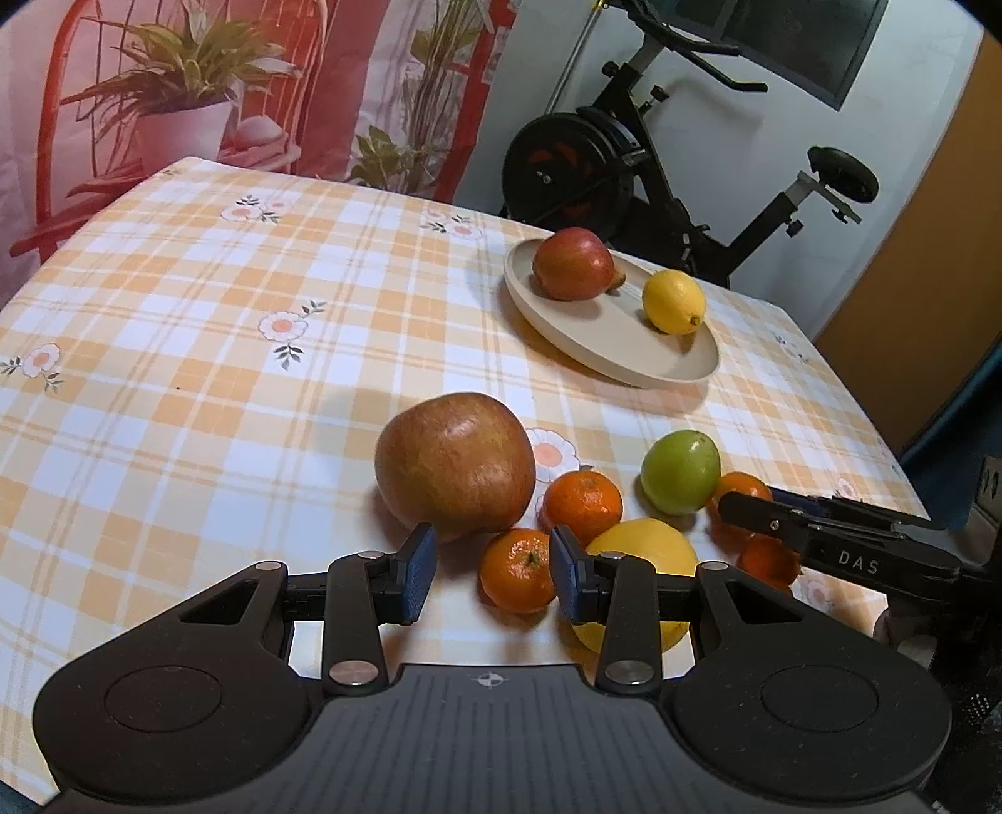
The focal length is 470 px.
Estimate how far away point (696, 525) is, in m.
0.258
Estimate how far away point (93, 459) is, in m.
0.167
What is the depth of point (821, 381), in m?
0.486
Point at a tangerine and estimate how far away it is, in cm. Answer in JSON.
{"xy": [517, 570], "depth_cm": 17.7}
